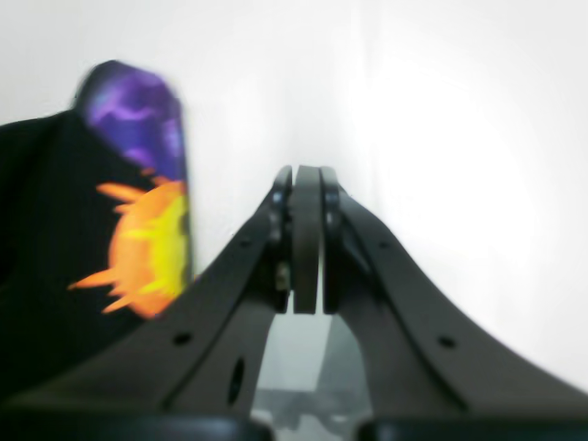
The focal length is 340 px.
| the spot at 501,183 depth (cm) | 17.9 |
| closer to camera (the spot at 13,182 vs the spot at 408,151) | spot at 408,151 |
| viewer distance to the spot at 174,271 (cm) | 21.9 |
| viewer distance to the spot at 446,65 (cm) | 19.0 |
